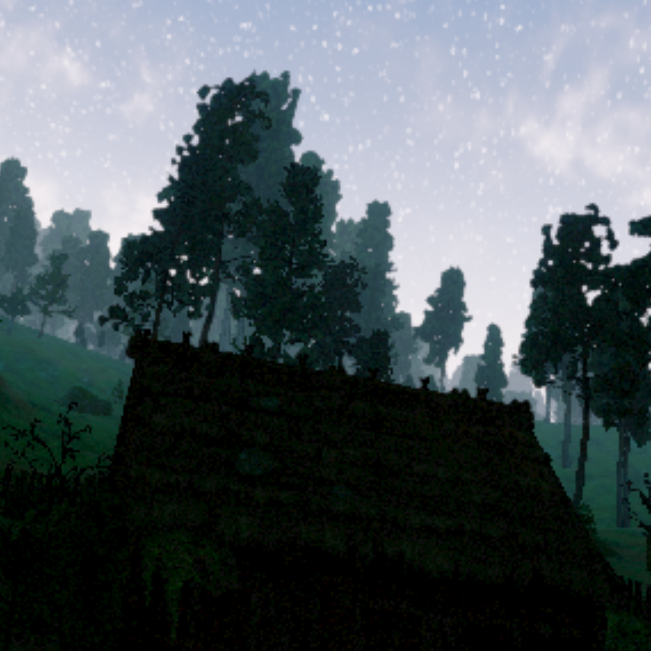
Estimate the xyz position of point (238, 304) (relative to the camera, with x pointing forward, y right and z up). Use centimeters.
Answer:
(7686, -960, 231)

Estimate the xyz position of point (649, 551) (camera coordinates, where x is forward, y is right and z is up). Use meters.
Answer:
(17.02, 6.44, -4.57)

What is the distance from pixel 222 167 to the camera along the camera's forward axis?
77272mm

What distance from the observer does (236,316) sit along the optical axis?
7623 cm

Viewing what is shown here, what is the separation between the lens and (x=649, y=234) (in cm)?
7157

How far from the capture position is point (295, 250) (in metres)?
79.9

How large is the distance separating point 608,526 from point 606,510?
16.1 ft

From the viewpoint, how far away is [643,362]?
213ft

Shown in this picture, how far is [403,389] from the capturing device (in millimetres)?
23528

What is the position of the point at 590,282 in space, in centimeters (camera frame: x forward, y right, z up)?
(7073, 2284, 424)

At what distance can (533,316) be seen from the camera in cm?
7466

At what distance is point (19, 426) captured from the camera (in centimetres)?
5365

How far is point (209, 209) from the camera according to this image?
72658mm
